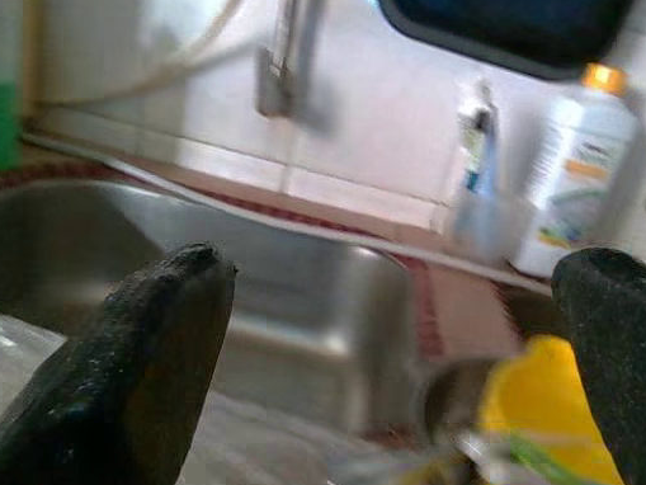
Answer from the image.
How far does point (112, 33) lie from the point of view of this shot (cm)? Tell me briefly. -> Point (112, 33) appears at a camera distance of 58.9 centimetres.
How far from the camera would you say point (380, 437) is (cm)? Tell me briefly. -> Measured from the camera, point (380, 437) is 26.2 centimetres away.
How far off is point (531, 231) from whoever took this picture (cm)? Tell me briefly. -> The range from the camera to point (531, 231) is 52.3 centimetres.
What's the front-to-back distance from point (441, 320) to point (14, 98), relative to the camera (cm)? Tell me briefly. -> The distance from the camera to point (14, 98) exceeds that to point (441, 320) by 7.0 centimetres.
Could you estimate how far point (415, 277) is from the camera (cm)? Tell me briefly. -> Point (415, 277) sits 47.3 centimetres from the camera.
